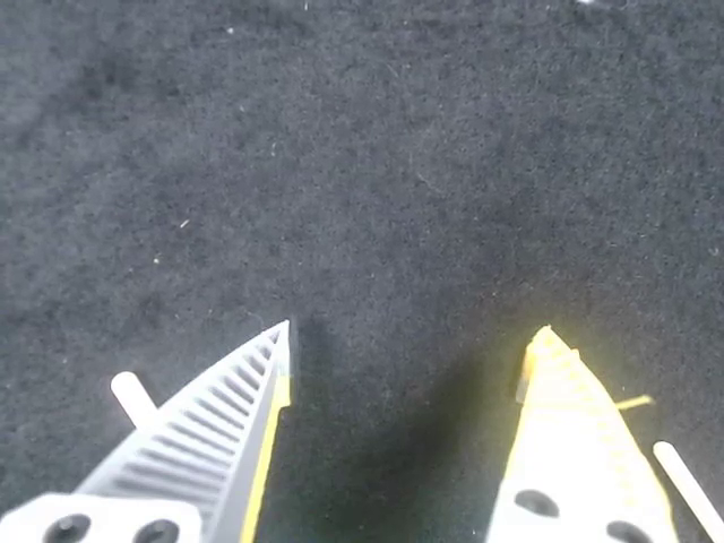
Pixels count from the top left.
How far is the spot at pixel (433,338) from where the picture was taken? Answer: 15.0 centimetres
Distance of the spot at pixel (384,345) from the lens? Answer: 14.7 centimetres
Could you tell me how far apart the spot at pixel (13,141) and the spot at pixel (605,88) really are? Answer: 15.9 centimetres
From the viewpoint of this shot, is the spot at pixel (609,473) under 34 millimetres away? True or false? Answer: False
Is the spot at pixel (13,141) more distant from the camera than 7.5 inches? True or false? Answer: False
